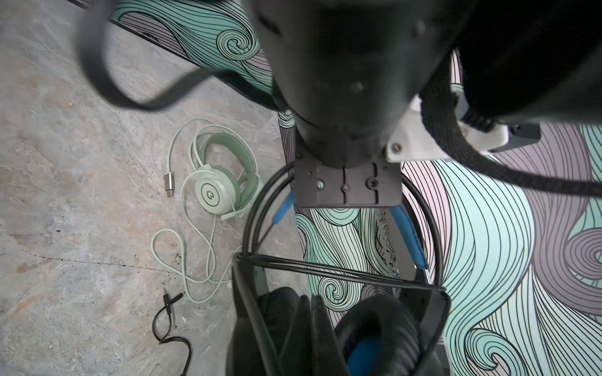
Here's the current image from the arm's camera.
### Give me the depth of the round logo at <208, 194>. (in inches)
18.6 inches

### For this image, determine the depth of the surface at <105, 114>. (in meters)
0.391 meters

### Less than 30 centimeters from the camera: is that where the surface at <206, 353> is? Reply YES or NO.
NO

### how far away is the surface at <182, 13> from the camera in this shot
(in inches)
20.1 inches

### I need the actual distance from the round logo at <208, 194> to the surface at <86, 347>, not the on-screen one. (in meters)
0.278 meters

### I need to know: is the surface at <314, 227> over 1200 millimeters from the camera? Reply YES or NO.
NO

